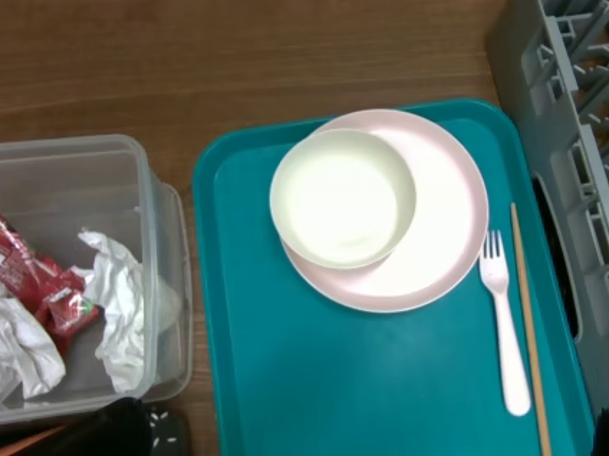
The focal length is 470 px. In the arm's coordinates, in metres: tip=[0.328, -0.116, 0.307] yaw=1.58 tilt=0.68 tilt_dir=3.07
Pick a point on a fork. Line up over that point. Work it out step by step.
Fork: at (504, 330)
Spot straight below the gripper: (347, 379)
Error right in the image: about 0.134 m
Error up in the image: about 0.043 m
Image right, in the arm's axes = (cos(yaw), sin(yaw)) = (cos(1.58), sin(1.58)) = (-0.009, 1.000)
Image up, in the arm's axes = (-sin(yaw), cos(yaw)) = (-1.000, -0.009)
Move = error right * image right + error up * image up = 0.134 * (-0.009, 1.000) + 0.043 * (-1.000, -0.009) = (-0.044, 0.134) m
Target = tip + move = (0.328, -0.116) + (-0.044, 0.134) = (0.284, 0.018) m
Length of the move = sqrt((-0.044)^2 + 0.134^2) = 0.141 m
Lined up to begin with (within 0.02 m)? 0.141 >= 0.02, so no
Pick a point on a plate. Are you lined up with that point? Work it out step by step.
Plate: at (444, 215)
Spot straight below the gripper: (347, 379)
Error right in the image: about 0.085 m
Error up in the image: about 0.146 m
Image right, in the arm's axes = (cos(yaw), sin(yaw)) = (cos(1.58), sin(1.58)) = (-0.009, 1.000)
Image up, in the arm's axes = (-sin(yaw), cos(yaw)) = (-1.000, -0.009)
Move = error right * image right + error up * image up = 0.085 * (-0.009, 1.000) + 0.146 * (-1.000, -0.009) = (-0.147, 0.084) m
Target = tip + move = (0.328, -0.116) + (-0.147, 0.084) = (0.181, -0.032) m
Length of the move = sqrt((-0.147)^2 + 0.084^2) = 0.169 m
Lined up (within 0.02 m)? 0.169 >= 0.02, so no
